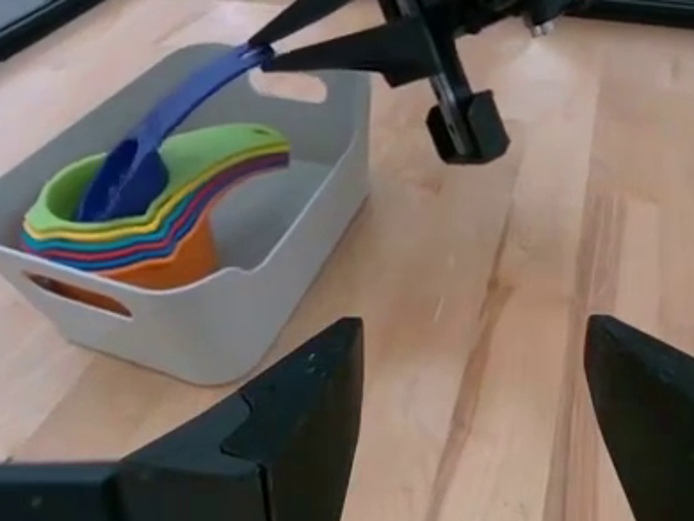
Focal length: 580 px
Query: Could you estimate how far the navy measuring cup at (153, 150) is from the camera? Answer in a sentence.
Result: The navy measuring cup at (153, 150) sits about 27.9 cm away.
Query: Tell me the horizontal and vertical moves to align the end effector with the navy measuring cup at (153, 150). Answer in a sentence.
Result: That's 14.2 cm left and 0.7 cm up.
